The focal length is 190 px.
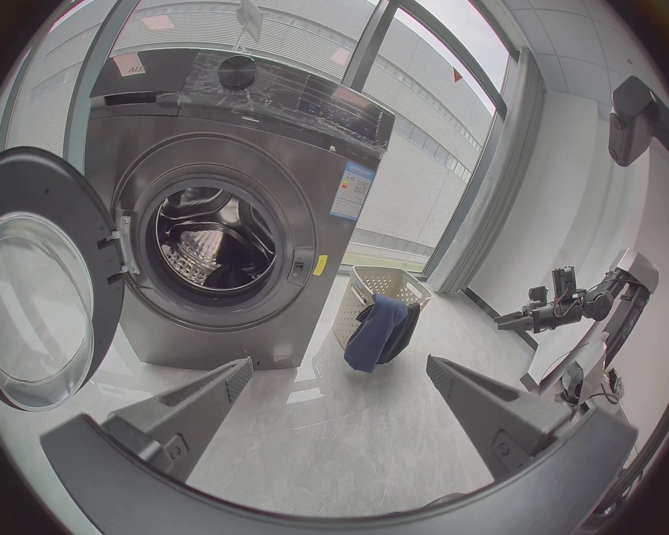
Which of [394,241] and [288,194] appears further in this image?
[394,241]

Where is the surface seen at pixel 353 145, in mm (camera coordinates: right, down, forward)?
(34, -221, 301)

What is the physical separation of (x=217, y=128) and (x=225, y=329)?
0.460 meters

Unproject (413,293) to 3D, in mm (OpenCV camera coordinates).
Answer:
(405, 132, 916)

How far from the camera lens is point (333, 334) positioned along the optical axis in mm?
897

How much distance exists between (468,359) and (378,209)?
1.217 m

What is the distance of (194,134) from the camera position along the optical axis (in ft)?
0.696

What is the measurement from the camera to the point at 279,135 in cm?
25.9

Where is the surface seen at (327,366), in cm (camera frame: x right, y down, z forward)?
(-2.9, 41.1, 72.6)

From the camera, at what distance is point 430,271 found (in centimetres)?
187.5

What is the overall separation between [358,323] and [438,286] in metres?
1.356

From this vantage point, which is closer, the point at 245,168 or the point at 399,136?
the point at 245,168

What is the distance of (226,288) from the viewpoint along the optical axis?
0.477 m

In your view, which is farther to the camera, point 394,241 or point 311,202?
point 394,241

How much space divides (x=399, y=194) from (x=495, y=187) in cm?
91.0

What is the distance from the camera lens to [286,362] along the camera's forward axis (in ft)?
2.030

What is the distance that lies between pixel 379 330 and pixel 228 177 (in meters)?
0.612

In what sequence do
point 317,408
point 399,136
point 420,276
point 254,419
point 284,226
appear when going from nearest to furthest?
point 284,226, point 254,419, point 317,408, point 399,136, point 420,276

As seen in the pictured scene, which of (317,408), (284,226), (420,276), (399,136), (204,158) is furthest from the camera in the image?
(420,276)

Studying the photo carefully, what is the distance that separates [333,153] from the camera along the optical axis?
0.304 meters

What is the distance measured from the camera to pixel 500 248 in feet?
5.376

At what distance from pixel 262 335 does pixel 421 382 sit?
2.540ft

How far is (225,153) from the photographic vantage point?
0.253 metres
